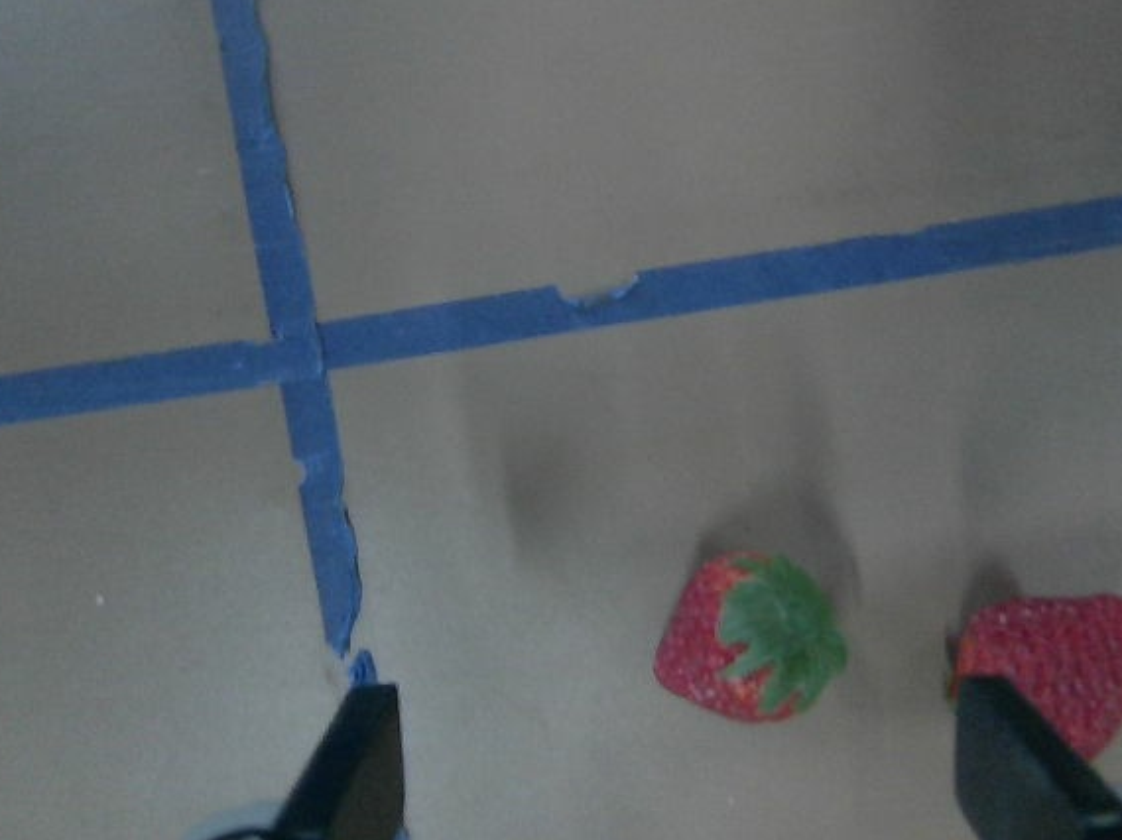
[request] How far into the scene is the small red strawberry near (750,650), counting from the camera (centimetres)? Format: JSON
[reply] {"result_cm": 16.4}
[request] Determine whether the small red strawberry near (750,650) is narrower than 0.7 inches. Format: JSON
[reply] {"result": false}
